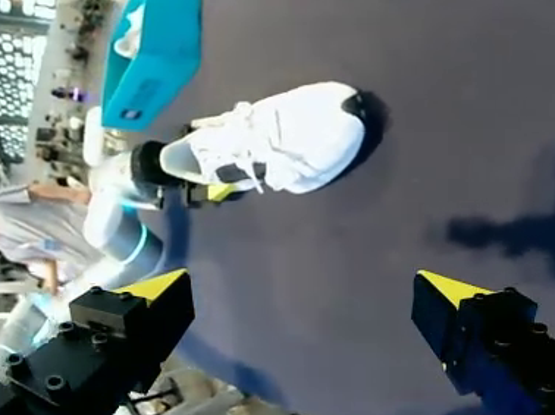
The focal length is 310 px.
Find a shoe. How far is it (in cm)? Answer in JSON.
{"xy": [291, 141], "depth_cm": 30.4}
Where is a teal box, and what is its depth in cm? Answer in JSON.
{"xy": [141, 82], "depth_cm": 58.6}
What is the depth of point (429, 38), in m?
0.272
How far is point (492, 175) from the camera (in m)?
0.230
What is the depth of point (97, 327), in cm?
5.7
